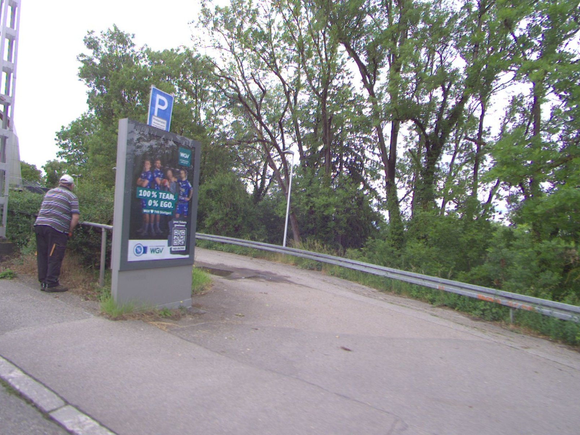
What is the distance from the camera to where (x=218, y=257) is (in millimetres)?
16336

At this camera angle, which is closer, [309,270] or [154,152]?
[154,152]

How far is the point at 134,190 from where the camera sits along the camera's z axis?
15.0ft

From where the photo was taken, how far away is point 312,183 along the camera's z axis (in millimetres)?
25673

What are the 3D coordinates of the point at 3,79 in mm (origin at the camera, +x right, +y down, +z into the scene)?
(-5120, -2358, 6278)

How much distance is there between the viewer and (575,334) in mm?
6728

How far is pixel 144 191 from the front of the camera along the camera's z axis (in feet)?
15.4

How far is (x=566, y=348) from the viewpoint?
665 cm

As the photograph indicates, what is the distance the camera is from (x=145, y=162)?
474cm

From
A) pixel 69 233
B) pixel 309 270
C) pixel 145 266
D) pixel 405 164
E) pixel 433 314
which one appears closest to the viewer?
pixel 145 266

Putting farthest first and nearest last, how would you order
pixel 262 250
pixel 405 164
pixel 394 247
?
pixel 405 164, pixel 394 247, pixel 262 250

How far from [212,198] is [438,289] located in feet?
50.6

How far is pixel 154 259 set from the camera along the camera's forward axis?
490 centimetres

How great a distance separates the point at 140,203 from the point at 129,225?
12.5 inches

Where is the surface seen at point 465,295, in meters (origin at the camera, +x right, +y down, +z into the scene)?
(4.55, 1.94, 9.37)

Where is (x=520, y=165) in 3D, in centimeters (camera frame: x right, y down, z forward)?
(639, -140, 1018)

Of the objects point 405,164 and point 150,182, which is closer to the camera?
point 150,182

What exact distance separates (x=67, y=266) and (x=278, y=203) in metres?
22.0

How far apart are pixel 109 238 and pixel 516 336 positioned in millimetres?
7775

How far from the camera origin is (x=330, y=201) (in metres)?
22.6

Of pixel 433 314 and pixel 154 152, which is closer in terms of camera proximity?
pixel 154 152

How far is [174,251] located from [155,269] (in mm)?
443

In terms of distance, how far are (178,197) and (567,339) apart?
764 cm
